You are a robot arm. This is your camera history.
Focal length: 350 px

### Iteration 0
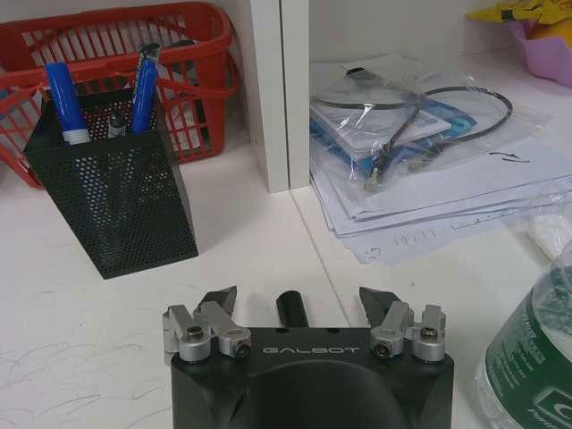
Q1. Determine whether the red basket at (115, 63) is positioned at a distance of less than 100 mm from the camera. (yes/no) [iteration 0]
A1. no


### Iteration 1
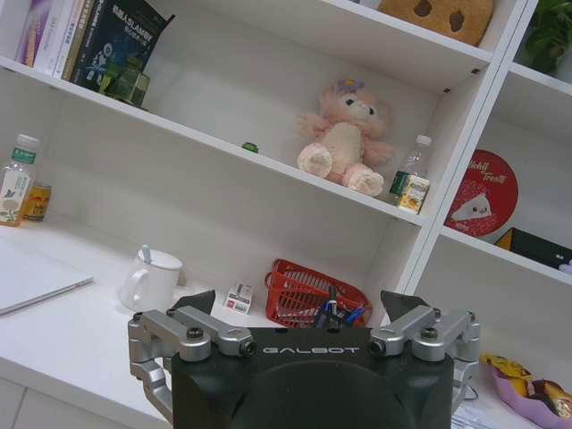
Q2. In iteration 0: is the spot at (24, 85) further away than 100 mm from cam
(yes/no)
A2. yes

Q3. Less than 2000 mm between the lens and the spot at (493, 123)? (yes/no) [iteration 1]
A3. yes

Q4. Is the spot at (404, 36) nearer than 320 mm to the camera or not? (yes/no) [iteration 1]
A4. no

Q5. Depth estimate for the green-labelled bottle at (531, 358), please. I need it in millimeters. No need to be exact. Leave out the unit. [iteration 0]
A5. 135

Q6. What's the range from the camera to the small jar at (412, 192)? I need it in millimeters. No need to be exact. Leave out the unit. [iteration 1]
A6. 749

